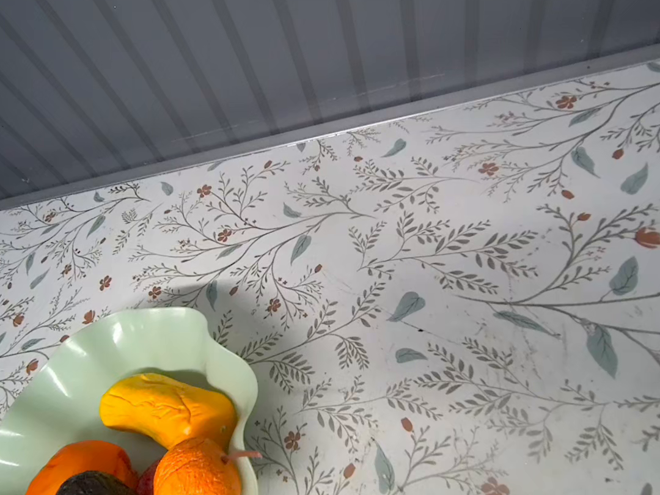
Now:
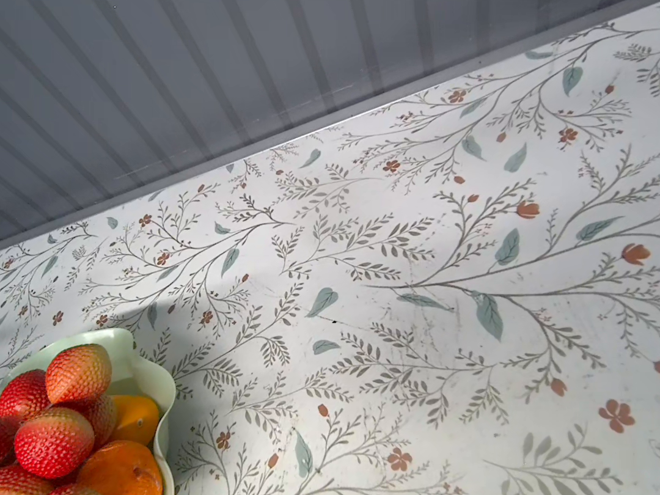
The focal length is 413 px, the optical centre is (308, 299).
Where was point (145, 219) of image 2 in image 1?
[204, 190]
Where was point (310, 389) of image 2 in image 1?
[392, 399]
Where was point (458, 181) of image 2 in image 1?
[566, 195]
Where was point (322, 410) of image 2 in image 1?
[406, 424]
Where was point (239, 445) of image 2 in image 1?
[310, 449]
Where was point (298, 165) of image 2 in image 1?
[380, 153]
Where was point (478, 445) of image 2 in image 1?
[587, 488]
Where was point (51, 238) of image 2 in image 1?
[98, 195]
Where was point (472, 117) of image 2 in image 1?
[584, 126]
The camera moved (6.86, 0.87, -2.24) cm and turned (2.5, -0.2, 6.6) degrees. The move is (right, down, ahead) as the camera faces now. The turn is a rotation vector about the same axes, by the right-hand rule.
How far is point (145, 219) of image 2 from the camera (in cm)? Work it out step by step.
In image 1: (204, 190)
Lens distortion: small
Corrected for the turn = (204, 190) rotated by (-2.5, 0.2, -6.6) degrees = (196, 222)
Shift in x = 196 - 145 = 51 px
Pixels from centre = 196 - 308 = -112 px
Depth = (focal length * move right - pixels from centre * move ahead) / shift = (413 * 6.86 - (-112) * (-2.24)) / 51 = (2833.18 - 250.88) / 51 = 2582.3 / 51 = 50.6 cm
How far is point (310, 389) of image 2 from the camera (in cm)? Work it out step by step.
In image 1: (392, 399)
Lens distortion: small
Corrected for the turn = (392, 399) rotated by (-2.5, 0.2, -6.6) degrees = (407, 408)
Shift in x = 407 - 310 = 97 px
Pixels from centre = 407 - 308 = 99 px
Depth = (focal length * move right - pixels from centre * move ahead) / shift = (413 * 6.86 - 99 * (-2.24)) / 97 = (2833.18 - (-221.76)) / 97 = 3054.94 / 97 = 31.5 cm
